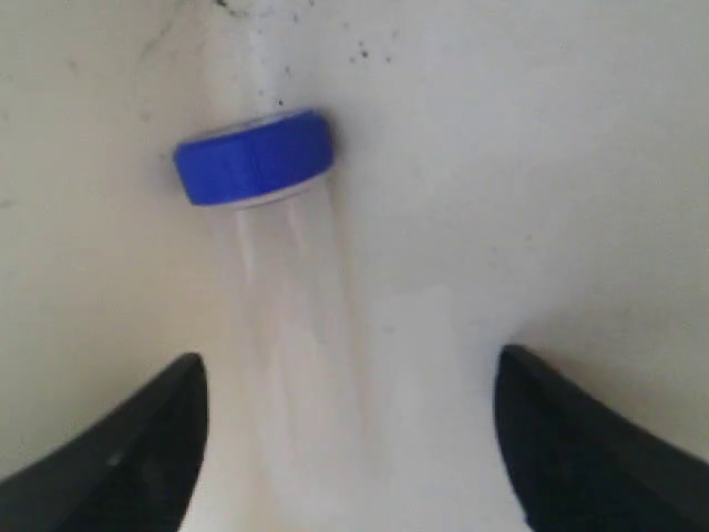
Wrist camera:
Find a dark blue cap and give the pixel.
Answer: x=256, y=157
